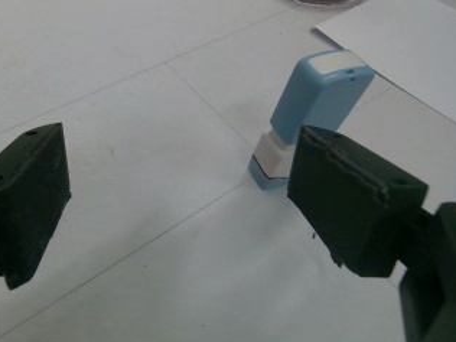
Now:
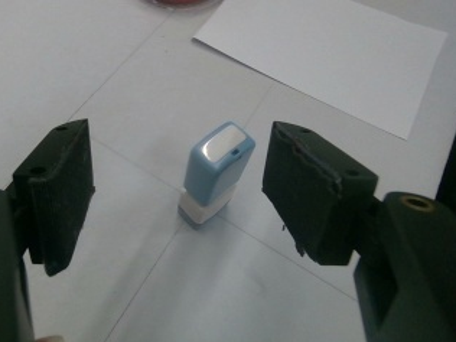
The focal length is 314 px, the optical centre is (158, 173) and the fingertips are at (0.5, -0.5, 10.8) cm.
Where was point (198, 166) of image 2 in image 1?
[301, 77]
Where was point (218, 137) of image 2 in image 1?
[329, 56]
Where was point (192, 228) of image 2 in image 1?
[259, 187]
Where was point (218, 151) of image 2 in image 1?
[329, 66]
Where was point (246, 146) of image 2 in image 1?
[363, 72]
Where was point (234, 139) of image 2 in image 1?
[349, 62]
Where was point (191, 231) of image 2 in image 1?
[256, 190]
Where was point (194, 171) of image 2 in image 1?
[292, 88]
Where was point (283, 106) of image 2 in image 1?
[397, 110]
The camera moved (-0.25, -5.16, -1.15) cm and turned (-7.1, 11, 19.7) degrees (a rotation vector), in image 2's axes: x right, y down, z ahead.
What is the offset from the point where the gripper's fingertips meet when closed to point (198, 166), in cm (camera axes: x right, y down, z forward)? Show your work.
In image 1: (301, 77)
Lens distortion: small
With the camera's turn undone = (301, 77) rotated by (7.1, -11, -19.7) degrees = (194, 7)
Shift in y = 7 − 166 = -159 px
Pixels from centre = 7 − 173 = -166 px
Depth = (focal length × move down − pixels from centre × move ahead) / shift = (314 × (-5.16) − (-166) × (-1.15)) / (-159) = (-1620.24 − 190.9) / (-159) = -1811.14 / (-159) = 11.4 cm
Right of the camera = (x − centre x) × depth / focal length = (198 − 158) × 11.4 / 314 = 1.5 cm
Down from the camera = (y − centre y) × depth / focal length = (166 − 173) × 11.4 / 314 = -0.3 cm
Offset = (right, down, depth) − fingertips = (1.5, -0.3, 11.4) − (0.5, -0.5, 10.8) = (1.0, 0.2, 0.6) cm
Between the fingers? maybe
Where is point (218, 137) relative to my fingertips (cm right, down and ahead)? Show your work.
In image 1: (329, 56)
Lens distortion: small
With the camera's turn undone = (329, 56) rotated by (7.1, -11, -19.7) degrees = (213, -22)
Shift in y = -22 − 137 = -159 px
Pixels from centre = -22 − 173 = -195 px
Depth = (focal length × move down − pixels from centre × move ahead) / shift = (314 × (-5.16) − (-195) × (-1.15)) / (-159) = (-1620.24 − 224.25) / (-159) = -1844.49 / (-159) = 11.6 cm
Right of the camera = (x − centre x) × depth / focal length = (218 − 158) × 11.6 / 314 = 2.2 cm
Down from the camera = (y − centre y) × depth / focal length = (137 − 173) × 11.6 / 314 = -1.3 cm
Offset = (right, down, depth) − fingertips = (2.2, -1.3, 11.6) − (0.5, -0.5, 10.8) = (1.7, -0.8, 0.8) cm
Between the fingers? maybe
